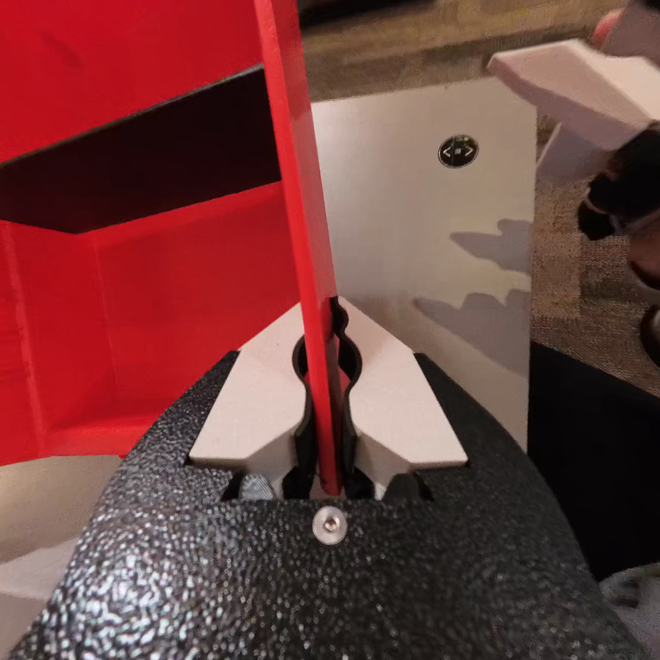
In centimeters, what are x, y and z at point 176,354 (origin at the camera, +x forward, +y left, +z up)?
(21.5, 11.6, -1.7)

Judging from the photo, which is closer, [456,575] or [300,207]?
[456,575]

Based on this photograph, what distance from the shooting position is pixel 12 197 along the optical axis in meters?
0.151

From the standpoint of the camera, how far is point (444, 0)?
3.536 ft

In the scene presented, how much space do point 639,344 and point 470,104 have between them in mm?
893

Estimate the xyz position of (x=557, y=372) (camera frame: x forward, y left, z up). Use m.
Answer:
(0.311, -0.243, -0.044)

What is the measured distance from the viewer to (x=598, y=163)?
0.456 ft

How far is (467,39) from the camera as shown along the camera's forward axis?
1.030 m

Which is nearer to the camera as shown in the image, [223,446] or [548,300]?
[223,446]

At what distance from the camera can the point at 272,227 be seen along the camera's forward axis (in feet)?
0.630

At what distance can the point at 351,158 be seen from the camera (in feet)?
0.973

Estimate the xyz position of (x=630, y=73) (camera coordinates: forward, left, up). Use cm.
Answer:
(10.6, -11.1, 9.6)

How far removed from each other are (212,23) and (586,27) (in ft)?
4.676

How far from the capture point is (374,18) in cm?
114.6

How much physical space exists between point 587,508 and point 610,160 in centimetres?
30.1

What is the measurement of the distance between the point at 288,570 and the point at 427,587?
0.021 m

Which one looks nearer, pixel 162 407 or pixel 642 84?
pixel 642 84

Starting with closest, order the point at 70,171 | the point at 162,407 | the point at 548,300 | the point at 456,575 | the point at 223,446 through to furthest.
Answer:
the point at 456,575, the point at 223,446, the point at 70,171, the point at 162,407, the point at 548,300

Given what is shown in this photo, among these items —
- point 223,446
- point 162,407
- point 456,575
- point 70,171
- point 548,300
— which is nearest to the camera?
point 456,575

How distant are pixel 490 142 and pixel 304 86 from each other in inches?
8.50

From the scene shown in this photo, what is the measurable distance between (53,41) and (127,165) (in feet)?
0.479

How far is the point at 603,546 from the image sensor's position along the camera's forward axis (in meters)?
0.268

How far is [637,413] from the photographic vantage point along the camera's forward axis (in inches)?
11.48
